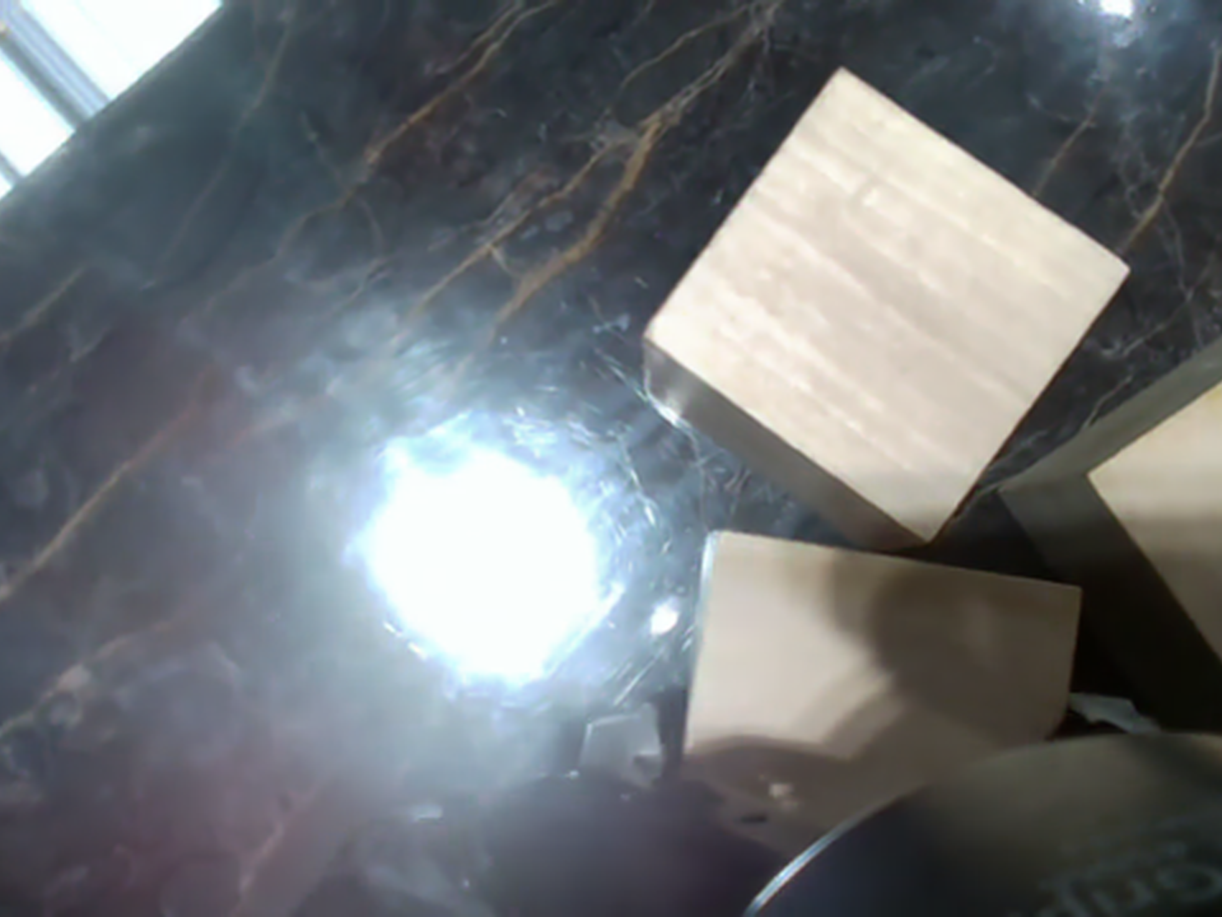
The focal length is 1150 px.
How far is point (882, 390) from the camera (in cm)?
19.5
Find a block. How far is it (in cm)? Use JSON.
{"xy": [889, 296], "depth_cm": 19.7}
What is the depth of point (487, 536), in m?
0.252
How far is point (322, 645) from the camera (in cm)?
25.1
